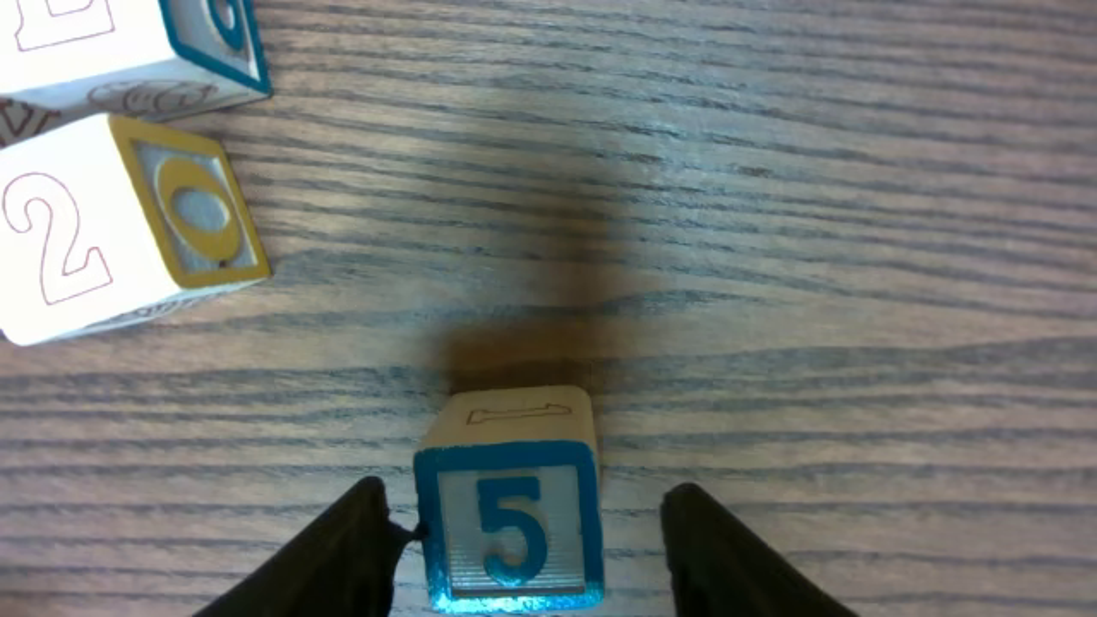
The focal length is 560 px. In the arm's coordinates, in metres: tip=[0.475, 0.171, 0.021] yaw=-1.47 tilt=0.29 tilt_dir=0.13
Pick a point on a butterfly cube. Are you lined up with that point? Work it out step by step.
Butterfly cube: pixel (143, 59)
Spot straight below the gripper: (542, 510)
Offset right in the picture ≈ -0.062 m
Offset up in the picture ≈ 0.073 m
Picture right, in the arm's axes = (cos(yaw), sin(yaw)) = (cos(-1.47), sin(-1.47)) = (0.101, -0.995)
Picture up, in the arm's axes = (-sin(yaw), cos(yaw)) = (0.995, 0.101)
Move = offset right × picture right + offset up × picture up = -0.062 × (0.101, -0.995) + 0.073 × (0.995, 0.101) = (0.066, 0.069) m
Goal = tip + move = (0.475, 0.171) + (0.066, 0.069) = (0.541, 0.240) m
Distance to move = √(0.066² + 0.069²) = 0.095 m
Lined up (within 0.02 m)? 0.095 ≥ 0.02, so no
